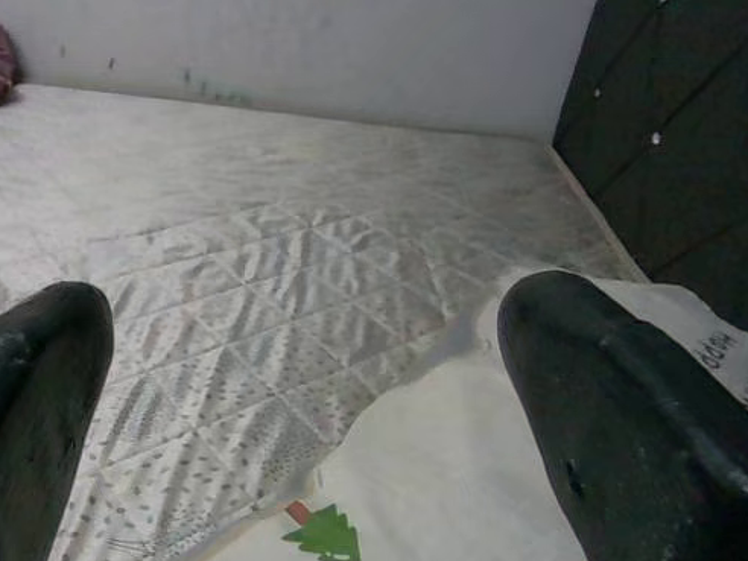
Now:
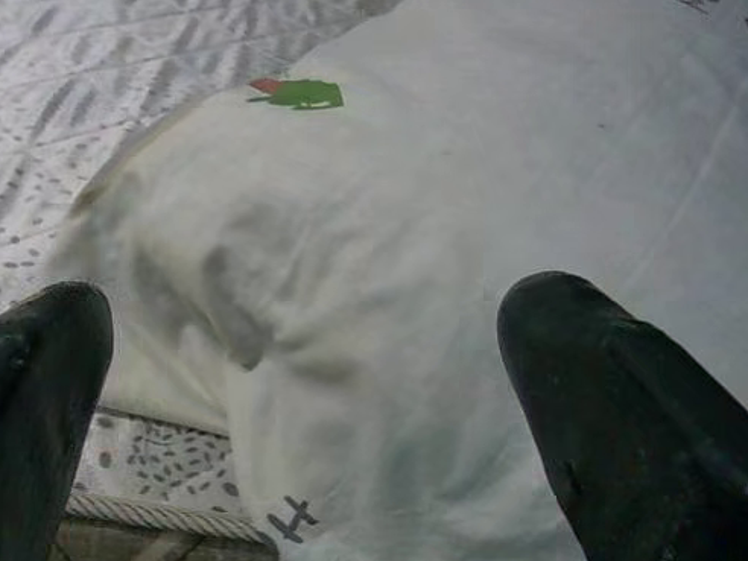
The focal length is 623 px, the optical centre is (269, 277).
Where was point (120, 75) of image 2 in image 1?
[183, 371]
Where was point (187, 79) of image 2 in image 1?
[240, 376]
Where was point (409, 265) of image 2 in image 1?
out of view
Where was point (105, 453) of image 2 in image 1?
out of view
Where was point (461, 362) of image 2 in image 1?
out of view
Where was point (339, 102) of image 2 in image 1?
[355, 556]
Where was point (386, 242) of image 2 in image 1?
out of view
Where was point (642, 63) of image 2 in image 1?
hidden
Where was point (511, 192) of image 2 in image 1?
out of view
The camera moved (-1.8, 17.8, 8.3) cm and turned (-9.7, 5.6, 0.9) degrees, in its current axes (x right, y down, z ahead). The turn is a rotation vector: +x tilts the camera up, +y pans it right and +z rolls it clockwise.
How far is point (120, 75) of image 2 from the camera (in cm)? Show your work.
In image 1: (183, 371)
Lens distortion: small
With the camera's turn undone = (183, 371) rotated by (9.7, -5.6, -0.9) degrees = (122, 267)
Shift in y = 267 - 75 = 192 px
Pixels from centre = 267 - 277 = -10 px
Depth = (focal length · move down - pixels from centre · move ahead) / shift = (623 · 17.8 - (-10) · 8.3) / 192 = (11089.4 - (-83)) / 192 = 11172.4 / 192 = 58.2 cm
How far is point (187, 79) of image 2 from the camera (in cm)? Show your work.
In image 1: (240, 376)
Lens distortion: small
With the camera's turn undone = (240, 376) rotated by (9.7, -5.6, -0.9) degrees = (180, 271)
Shift in y = 271 - 79 = 192 px
Pixels from centre = 271 - 277 = -6 px
Depth = (focal length · move down - pixels from centre · move ahead) / shift = (623 · 17.8 - (-6) · 8.3) / 192 = (11089.4 - (-49.8)) / 192 = 11139.2 / 192 = 58.0 cm
